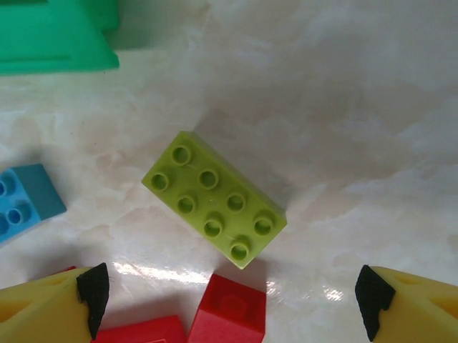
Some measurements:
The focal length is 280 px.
Report the point-to-point distance between the spot at 305,314 and the table located at 344,93.
1. 0.060 m
2. 0.116 m
Answer:
2
Does the camera see the table located at 344,93 from a shorter distance than the spot at 136,231?
1. No
2. Yes
Answer:
2
Along the viewing direction, how far away is the spot at 132,230?
1. 0.045 m
2. 0.294 m
3. 0.158 m
4. 0.085 m
Answer:
3
Estimate depth: the spot at 317,276.
1. 0.071 m
2. 0.146 m
3. 0.034 m
Answer:
2
Work out how far the spot at 305,314 is from the camera's viewpoint.
1. 0.090 m
2. 0.150 m
Answer:
2
How do the spot at 267,294 and the spot at 419,108 compare, which is closer to the camera?
1. the spot at 267,294
2. the spot at 419,108
Answer:
2
